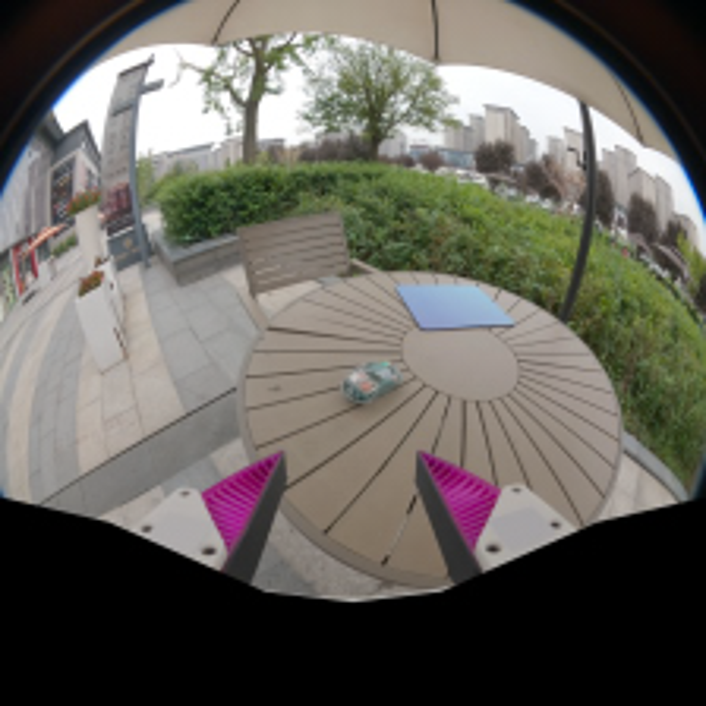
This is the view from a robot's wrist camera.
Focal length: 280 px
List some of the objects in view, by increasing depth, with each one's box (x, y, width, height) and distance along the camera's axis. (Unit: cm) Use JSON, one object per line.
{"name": "green toy car", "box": [340, 362, 63, 41], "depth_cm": 40.5}
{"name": "blue rectangular board", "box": [397, 284, 117, 47], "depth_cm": 64.1}
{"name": "brown slatted chair", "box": [236, 211, 142, 117], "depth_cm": 111.9}
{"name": "green tree", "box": [476, 142, 38, 31], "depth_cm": 411.0}

